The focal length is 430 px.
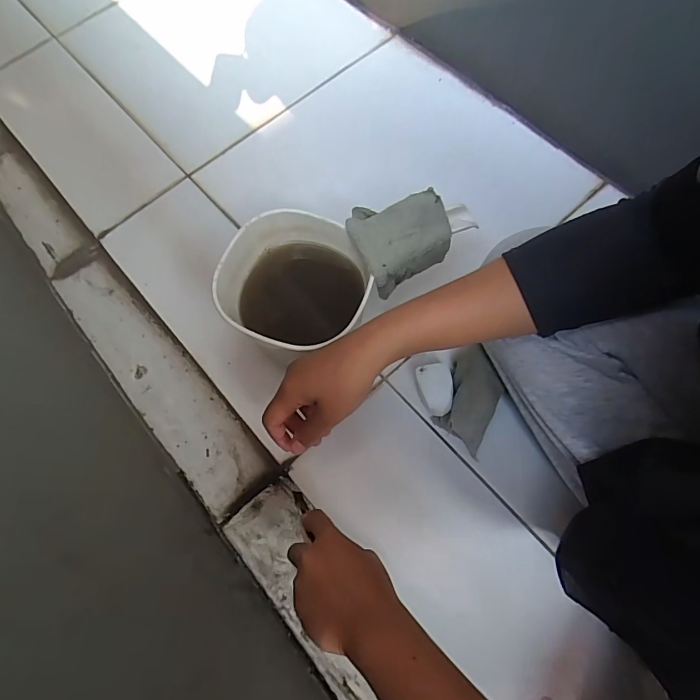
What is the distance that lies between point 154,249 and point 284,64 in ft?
1.294

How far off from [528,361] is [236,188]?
1.481 feet

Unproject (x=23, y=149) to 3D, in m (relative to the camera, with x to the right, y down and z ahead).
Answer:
(-0.482, -0.295, 0.641)

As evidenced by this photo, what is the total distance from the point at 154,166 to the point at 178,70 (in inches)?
8.04

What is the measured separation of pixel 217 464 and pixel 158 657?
0.179 metres

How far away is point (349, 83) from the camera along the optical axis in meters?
0.657

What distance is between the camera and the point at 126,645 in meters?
0.356

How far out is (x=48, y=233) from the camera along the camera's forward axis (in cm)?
60.0

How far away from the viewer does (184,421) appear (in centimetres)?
50.4

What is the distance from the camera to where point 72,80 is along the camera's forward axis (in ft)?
2.151

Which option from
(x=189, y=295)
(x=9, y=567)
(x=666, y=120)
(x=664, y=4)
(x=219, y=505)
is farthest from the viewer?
(x=666, y=120)

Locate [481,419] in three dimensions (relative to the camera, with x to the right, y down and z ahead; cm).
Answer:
(13.3, 7.0, 43.9)

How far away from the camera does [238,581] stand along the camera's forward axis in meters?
0.421

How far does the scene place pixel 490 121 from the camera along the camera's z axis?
0.623 meters

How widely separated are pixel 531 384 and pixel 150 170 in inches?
22.27

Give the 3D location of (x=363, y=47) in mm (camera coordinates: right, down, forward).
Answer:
(22, -499, 717)

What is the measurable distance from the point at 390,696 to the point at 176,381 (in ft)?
1.263

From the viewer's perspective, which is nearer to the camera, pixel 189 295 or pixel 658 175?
pixel 189 295

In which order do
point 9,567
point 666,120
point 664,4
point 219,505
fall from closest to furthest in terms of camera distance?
point 9,567
point 219,505
point 664,4
point 666,120

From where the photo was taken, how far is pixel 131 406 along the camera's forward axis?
0.511 m

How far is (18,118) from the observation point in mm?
653

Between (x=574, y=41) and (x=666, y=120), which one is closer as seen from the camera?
(x=574, y=41)

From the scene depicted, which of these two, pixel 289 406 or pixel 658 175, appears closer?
pixel 289 406
